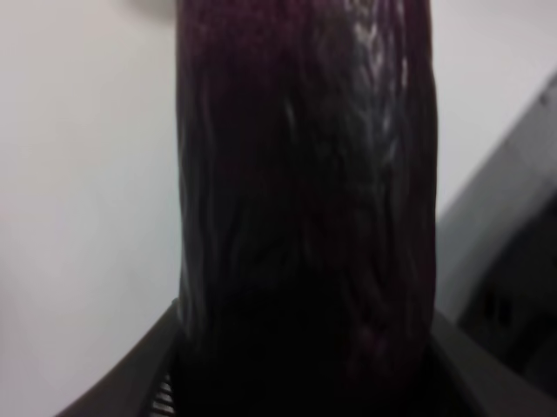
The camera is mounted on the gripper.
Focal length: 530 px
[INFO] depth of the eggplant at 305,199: 7.1 cm
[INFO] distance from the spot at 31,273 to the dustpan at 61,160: no dustpan in this image
